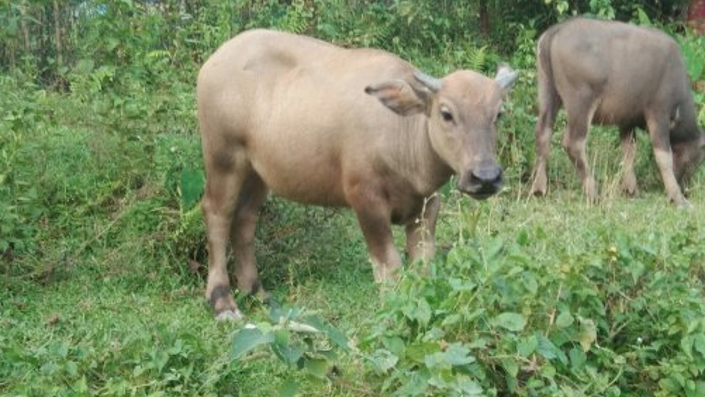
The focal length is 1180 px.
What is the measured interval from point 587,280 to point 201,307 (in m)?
2.65

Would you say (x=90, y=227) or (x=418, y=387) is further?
(x=90, y=227)

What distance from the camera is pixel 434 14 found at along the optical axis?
11.4 metres

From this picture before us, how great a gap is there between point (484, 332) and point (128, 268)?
2931mm

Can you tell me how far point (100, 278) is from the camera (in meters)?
6.36

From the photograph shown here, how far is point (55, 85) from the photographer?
10.1 m

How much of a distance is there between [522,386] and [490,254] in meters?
0.48

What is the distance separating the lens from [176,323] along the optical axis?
5.77 metres

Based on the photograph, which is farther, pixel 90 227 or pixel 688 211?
pixel 688 211

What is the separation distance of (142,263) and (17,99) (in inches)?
78.9

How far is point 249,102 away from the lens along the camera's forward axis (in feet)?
20.7

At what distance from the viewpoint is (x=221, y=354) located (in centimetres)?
513

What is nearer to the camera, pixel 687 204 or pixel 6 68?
pixel 687 204

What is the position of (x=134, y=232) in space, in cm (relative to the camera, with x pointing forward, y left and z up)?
(659, 121, -19)

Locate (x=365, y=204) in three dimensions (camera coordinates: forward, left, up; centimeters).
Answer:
(593, -6, -3)

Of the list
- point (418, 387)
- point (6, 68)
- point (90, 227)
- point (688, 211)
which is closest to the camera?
point (418, 387)

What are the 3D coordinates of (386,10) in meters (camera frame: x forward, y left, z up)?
(11.17, -0.32, 1.78)

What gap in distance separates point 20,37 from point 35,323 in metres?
5.00

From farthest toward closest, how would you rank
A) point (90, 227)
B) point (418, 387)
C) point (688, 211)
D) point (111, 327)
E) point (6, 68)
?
point (6, 68)
point (688, 211)
point (90, 227)
point (111, 327)
point (418, 387)

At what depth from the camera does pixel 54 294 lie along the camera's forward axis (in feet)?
20.0

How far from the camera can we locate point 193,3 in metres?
10.9

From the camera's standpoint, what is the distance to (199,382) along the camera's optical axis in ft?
15.5

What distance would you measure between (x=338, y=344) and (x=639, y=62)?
6.10 metres
